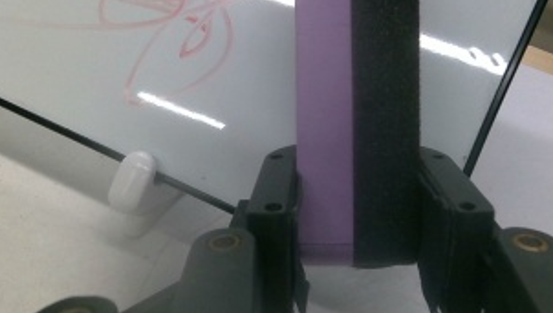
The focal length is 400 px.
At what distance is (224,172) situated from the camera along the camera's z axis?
144 millimetres

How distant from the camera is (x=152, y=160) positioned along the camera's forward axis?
148mm

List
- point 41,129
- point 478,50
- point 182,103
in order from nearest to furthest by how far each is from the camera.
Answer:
point 478,50, point 182,103, point 41,129

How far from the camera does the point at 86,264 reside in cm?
15.2

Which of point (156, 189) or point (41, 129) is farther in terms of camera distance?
point (41, 129)

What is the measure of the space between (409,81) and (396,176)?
0.059 ft

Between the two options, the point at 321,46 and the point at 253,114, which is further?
the point at 253,114

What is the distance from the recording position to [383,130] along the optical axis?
2.87 inches

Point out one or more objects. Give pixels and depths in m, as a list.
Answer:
- eraser [357, 99]: 0.073 m

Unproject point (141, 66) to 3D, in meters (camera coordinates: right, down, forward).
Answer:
(-0.048, -0.033, 0.150)

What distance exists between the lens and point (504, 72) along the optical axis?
0.122 meters

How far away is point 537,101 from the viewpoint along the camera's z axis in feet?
0.911

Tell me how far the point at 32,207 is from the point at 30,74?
0.169 ft

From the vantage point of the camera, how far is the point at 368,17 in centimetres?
7.2

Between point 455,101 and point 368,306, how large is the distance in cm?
8.5

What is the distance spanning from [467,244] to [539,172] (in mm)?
203

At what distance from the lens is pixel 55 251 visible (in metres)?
0.154

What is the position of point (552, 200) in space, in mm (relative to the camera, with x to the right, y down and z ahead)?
(156, 25, 209)
